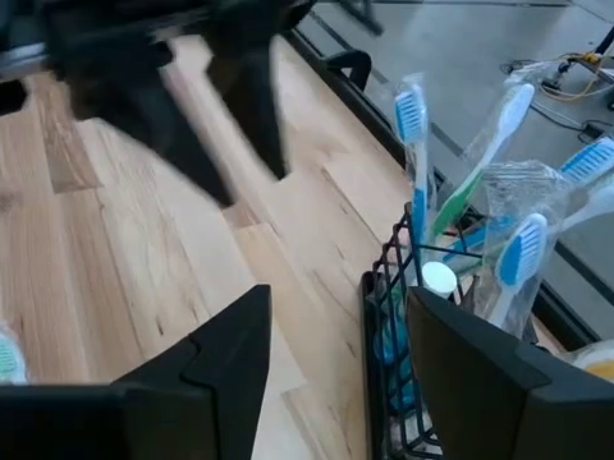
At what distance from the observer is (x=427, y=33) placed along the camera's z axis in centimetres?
321.2

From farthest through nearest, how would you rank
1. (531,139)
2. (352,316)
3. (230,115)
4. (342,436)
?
(531,139)
(352,316)
(342,436)
(230,115)

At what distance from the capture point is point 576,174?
23.4 centimetres

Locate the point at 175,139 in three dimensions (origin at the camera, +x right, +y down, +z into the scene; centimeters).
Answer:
(-5.2, -3.6, 16.4)

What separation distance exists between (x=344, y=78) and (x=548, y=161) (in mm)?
2191

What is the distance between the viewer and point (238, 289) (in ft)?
1.092

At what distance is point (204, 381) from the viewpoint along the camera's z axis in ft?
0.197

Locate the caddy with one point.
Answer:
(402, 300)

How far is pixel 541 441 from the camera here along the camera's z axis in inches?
2.14

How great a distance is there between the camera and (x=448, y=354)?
0.080 metres

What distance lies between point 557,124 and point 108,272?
3.002m

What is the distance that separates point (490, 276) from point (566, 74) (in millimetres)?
3787

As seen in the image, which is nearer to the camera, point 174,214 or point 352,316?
point 352,316

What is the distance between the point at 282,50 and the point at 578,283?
5.432ft

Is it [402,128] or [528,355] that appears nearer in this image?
[528,355]

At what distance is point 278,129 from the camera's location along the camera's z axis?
18.8 centimetres

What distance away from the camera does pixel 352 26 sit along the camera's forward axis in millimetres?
2984

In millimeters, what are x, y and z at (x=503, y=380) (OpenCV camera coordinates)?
(29, 22, 62)
